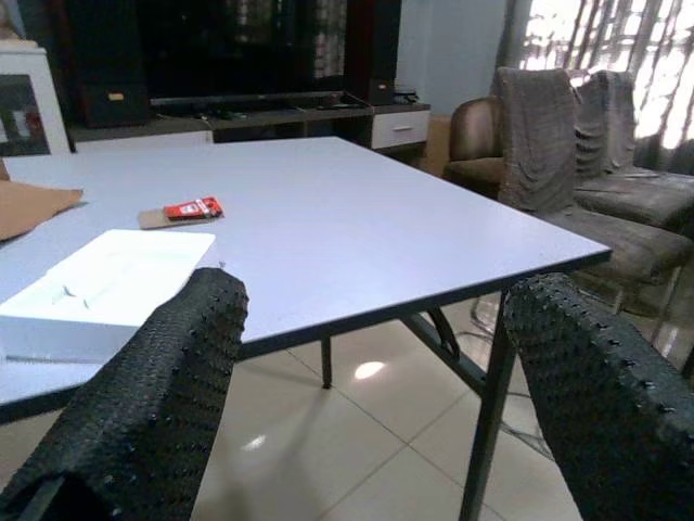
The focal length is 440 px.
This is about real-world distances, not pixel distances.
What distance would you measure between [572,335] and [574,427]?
15 mm

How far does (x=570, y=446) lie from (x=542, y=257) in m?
0.474

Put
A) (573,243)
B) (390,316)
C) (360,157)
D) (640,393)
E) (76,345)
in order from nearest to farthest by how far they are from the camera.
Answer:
1. (640,393)
2. (76,345)
3. (390,316)
4. (573,243)
5. (360,157)

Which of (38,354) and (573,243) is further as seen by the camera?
(573,243)

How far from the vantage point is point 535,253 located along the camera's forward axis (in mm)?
519

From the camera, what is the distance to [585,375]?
0.073 meters

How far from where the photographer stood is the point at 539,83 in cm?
142.3

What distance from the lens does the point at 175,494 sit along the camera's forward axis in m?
0.067

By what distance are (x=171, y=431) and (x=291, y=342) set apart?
11.85 inches

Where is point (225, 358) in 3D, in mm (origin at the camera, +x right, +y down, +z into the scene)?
(-23, 19, 82)

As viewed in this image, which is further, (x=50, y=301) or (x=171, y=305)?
(x=50, y=301)

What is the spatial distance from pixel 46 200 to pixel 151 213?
0.144m

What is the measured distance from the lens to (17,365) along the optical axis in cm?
31.0

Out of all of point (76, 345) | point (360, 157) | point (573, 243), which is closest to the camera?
point (76, 345)

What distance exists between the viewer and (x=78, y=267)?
1.238 ft

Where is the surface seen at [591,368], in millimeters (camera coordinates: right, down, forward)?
(40, 18, 72)

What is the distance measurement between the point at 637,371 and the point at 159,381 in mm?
71

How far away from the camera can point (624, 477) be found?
0.065 metres

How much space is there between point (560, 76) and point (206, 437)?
5.615 ft

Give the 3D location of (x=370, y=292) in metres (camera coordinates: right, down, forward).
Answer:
(0.022, 0.035, 0.419)

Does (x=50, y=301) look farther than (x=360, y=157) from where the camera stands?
No

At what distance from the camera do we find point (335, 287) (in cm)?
42.6

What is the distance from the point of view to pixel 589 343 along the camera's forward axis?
0.239 feet
